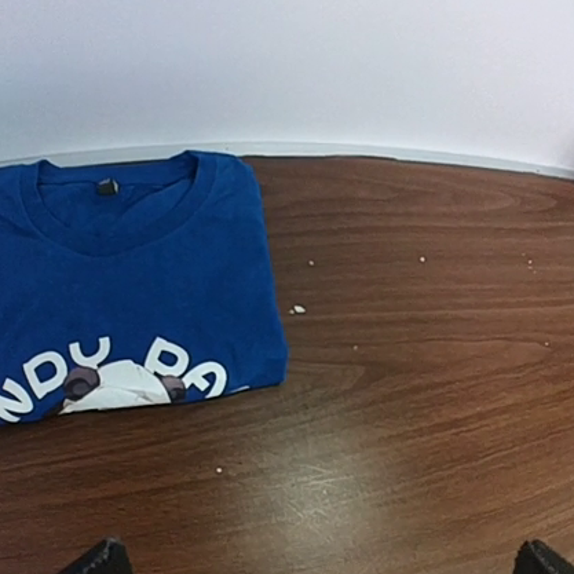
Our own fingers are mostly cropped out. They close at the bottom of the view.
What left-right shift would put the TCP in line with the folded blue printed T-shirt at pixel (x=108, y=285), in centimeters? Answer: 16 to the left
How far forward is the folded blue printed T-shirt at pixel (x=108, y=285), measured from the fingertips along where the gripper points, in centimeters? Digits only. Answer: 23
